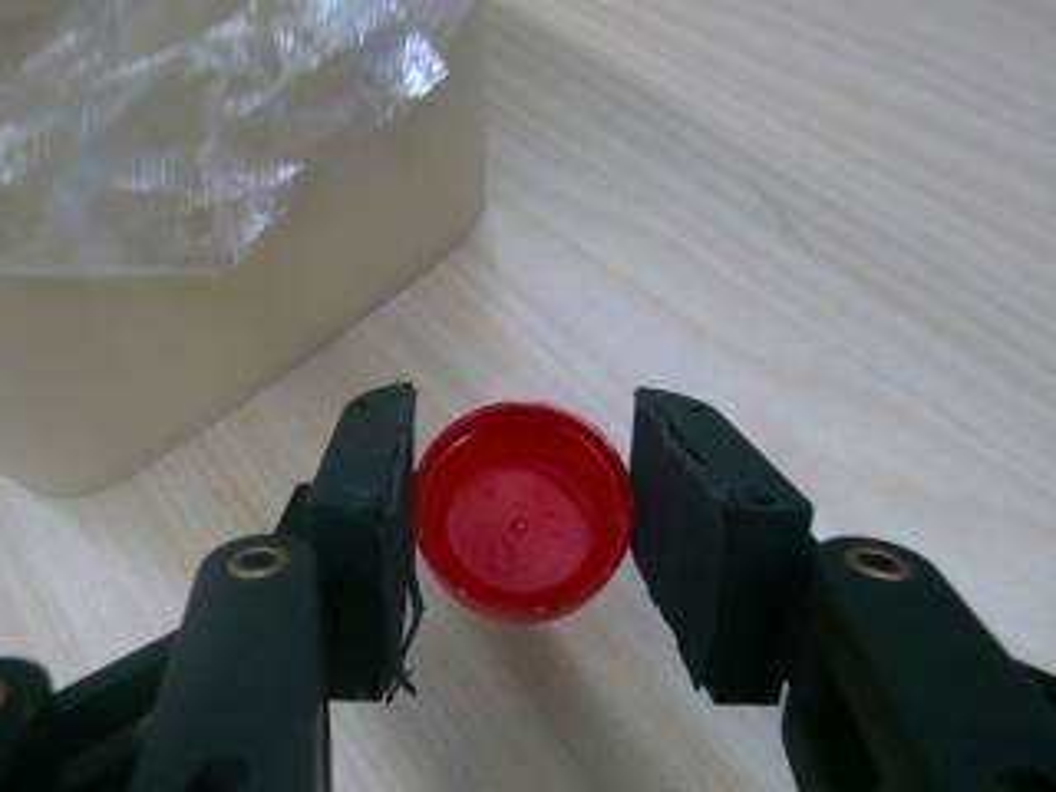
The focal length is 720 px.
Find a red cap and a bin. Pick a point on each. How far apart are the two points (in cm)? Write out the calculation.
Red cap: pixel (523, 509), depth ≈ 9.9 cm
Bin: pixel (123, 361), depth ≈ 13.0 cm
Gap across the image ≈ 7.3 cm
Depth gap = 13.0 - 9.9 = 3.1 cm
Total distance = √(gap across the image² + depth gap²) = √(7.3² + 3.1²) = 7.9 cm
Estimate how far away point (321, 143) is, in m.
0.10
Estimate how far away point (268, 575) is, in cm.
6.7
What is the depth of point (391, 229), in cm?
15.9
